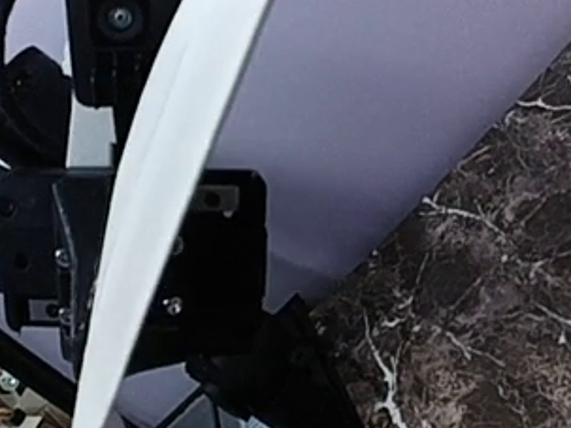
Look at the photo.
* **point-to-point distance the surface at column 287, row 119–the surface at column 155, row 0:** 523 millimeters
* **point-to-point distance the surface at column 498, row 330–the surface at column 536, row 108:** 293 millimeters
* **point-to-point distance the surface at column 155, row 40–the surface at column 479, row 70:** 621 millimeters
